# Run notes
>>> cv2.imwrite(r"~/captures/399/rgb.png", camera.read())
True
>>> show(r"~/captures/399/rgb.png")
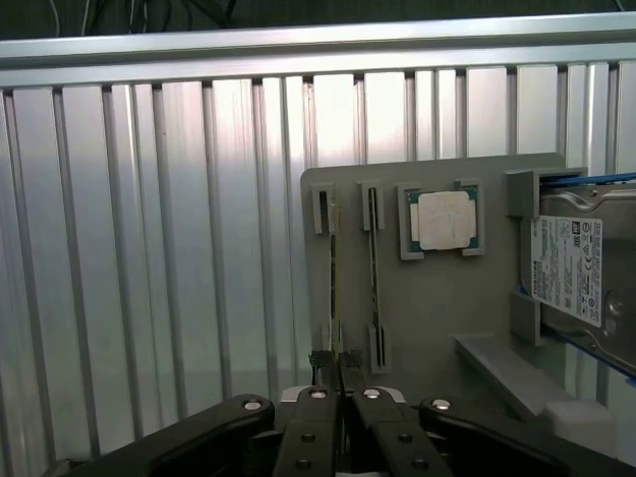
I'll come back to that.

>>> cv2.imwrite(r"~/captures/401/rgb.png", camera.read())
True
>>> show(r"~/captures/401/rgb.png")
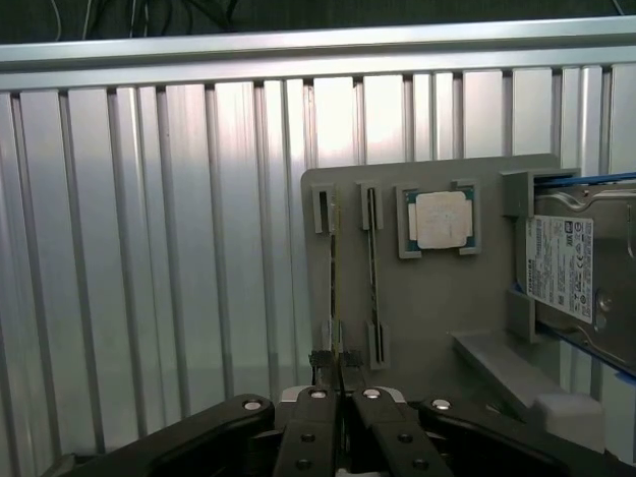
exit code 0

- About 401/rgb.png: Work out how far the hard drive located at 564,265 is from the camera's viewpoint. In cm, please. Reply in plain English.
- Roughly 25.3 cm from the viewpoint.
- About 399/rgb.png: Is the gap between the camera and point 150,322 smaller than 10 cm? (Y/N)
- N.
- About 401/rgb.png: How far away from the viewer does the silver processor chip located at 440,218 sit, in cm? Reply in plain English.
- Around 30.6 cm.
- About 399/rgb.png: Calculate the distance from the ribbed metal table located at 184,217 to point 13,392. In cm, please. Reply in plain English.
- About 21.4 cm apart.
